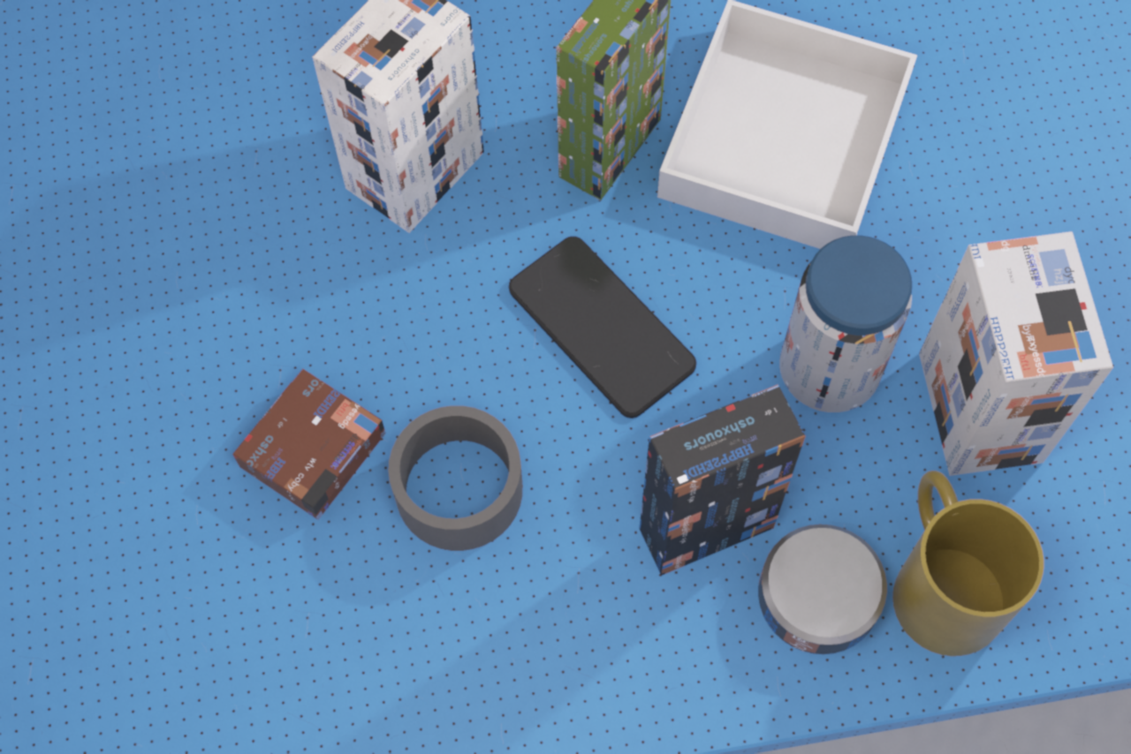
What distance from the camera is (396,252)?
125.9 cm

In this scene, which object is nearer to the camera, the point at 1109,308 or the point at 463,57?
the point at 463,57

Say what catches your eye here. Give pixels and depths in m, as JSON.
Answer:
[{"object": "jar", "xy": [846, 323], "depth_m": 1.073}, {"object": "box", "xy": [309, 443], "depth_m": 1.166}]

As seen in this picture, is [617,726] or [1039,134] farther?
[1039,134]

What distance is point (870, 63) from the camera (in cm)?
130.4

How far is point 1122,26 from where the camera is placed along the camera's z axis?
1339mm

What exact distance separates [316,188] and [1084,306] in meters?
0.584

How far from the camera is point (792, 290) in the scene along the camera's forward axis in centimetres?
124.4

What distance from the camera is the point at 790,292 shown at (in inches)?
48.95

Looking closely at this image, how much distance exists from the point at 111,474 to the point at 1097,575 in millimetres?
705

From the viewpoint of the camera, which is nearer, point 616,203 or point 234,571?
point 234,571

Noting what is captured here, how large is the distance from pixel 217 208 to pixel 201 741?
16.22 inches

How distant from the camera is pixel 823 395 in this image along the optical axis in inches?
46.13

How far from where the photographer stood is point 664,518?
1061 mm

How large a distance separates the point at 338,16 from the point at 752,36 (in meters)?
0.338

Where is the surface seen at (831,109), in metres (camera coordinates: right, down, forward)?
(0.211, -0.213, 1.305)

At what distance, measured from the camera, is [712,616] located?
3.749 ft

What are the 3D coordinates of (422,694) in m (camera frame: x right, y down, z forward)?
(-0.097, 0.217, 1.122)
